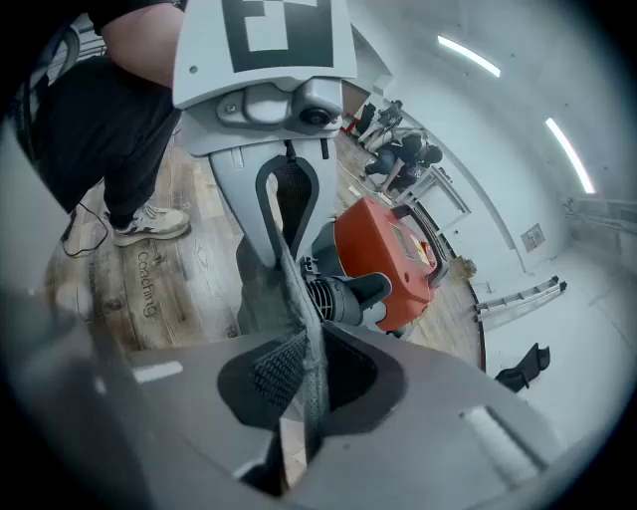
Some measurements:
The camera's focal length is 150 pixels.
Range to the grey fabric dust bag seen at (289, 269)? 127 mm.
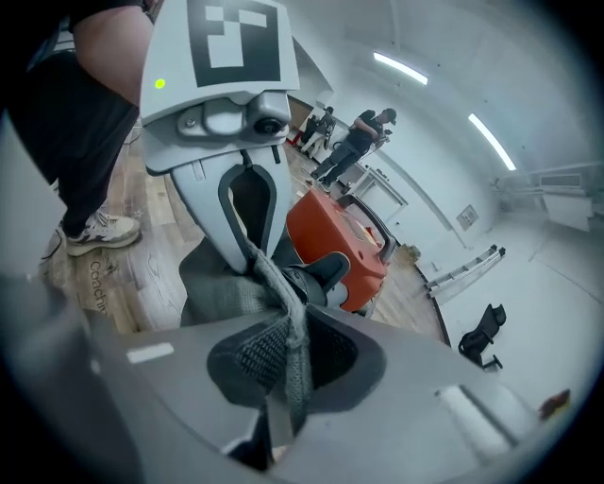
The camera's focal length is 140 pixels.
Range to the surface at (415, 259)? 3366 mm.
